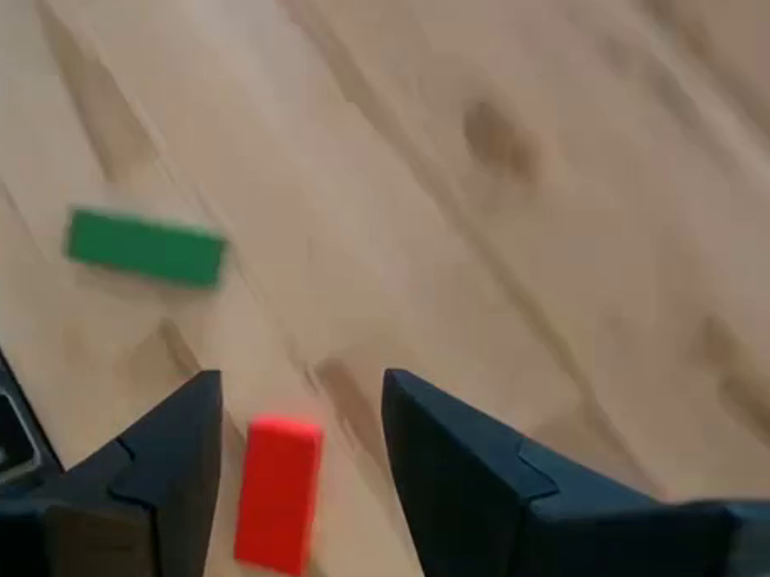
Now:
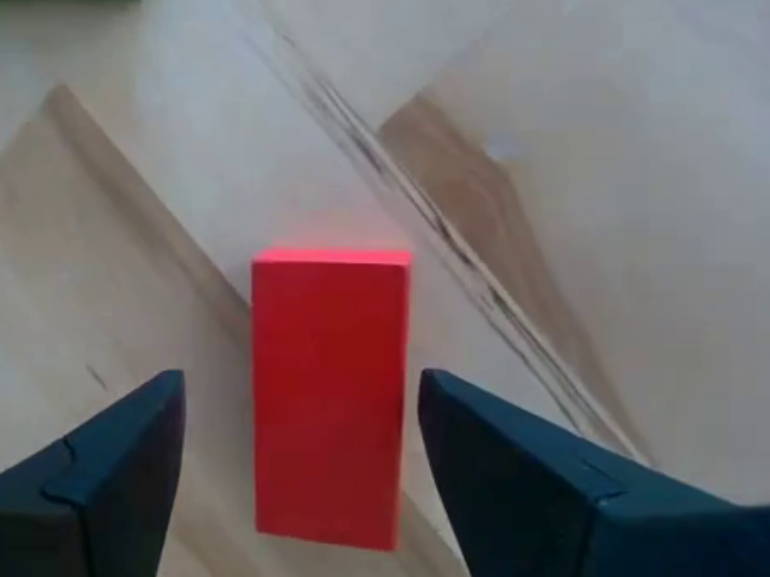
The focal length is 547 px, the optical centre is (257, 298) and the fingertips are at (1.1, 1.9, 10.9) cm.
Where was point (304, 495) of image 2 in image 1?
[259, 541]
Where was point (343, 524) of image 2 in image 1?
[276, 559]
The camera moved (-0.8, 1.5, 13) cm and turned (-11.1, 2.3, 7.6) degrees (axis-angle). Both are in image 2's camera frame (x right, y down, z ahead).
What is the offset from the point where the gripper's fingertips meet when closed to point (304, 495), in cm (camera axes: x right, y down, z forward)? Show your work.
Match in image 1: (259, 541)
Lens distortion: small
With the camera's turn undone = (259, 541) rotated by (11.1, -2.3, -7.6) degrees = (261, 422)
Shift in y = 422 - 495 = -73 px
Pixels from centre = 422 - 298 = 124 px
Depth = (focal length * move down - pixels from centre * move ahead) / shift = (547 * 1.5 - 124 * 13) / (-73) = (820.5 - 1612) / (-73) = -791.5 / (-73) = 10.8 cm
Right of the camera = (x - centre x) * depth / focal length = (304 - 257) * 10.8 / 547 = 0.9 cm
Down from the camera = (y - centre y) * depth / focal length = (495 - 298) * 10.8 / 547 = 3.9 cm
From the fingertips = (right, down, depth) - fingertips = (0.9, 3.9, 10.8) - (1.1, 1.9, 10.9) = (-0.2, 2.0, -0.1) cm
Is that point where the fingertips would close? no
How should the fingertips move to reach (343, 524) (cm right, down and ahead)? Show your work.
Match in image 1: (276, 559)
Lens distortion: small
With the camera's turn undone = (276, 559) rotated by (11.1, -2.3, -7.6) degrees = (279, 436)
Shift in y = 436 - 524 = -88 px
Pixels from centre = 436 - 298 = 138 px
Depth = (focal length * move down - pixels from centre * move ahead) / shift = (547 * 1.5 - 138 * 13) / (-88) = (820.5 - 1794) / (-88) = -973.5 / (-88) = 11.1 cm
Right of the camera = (x - centre x) * depth / focal length = (343 - 257) * 11.1 / 547 = 1.7 cm
Down from the camera = (y - centre y) * depth / focal length = (524 - 298) * 11.1 / 547 = 4.6 cm
From the fingertips = (right, down, depth) - fingertips = (1.7, 4.6, 11.1) - (1.1, 1.9, 10.9) = (0.6, 2.7, 0.2) cm
Is that point where the fingertips would close? no
